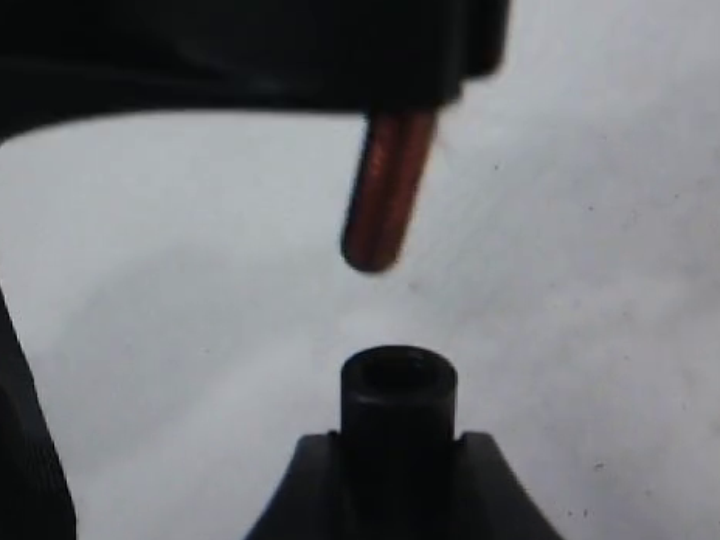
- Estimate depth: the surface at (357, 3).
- Approximately 7.1 centimetres.
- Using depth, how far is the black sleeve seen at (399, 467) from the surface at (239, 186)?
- roughly 33.4 centimetres
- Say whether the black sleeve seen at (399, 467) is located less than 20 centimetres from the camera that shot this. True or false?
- True.
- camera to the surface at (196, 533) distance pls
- The depth is 34.2 centimetres.
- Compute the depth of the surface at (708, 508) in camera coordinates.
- 23.0 centimetres, roughly.
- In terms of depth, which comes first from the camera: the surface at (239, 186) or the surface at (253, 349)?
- the surface at (253, 349)
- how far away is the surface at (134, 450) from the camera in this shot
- 38.6 centimetres or so.
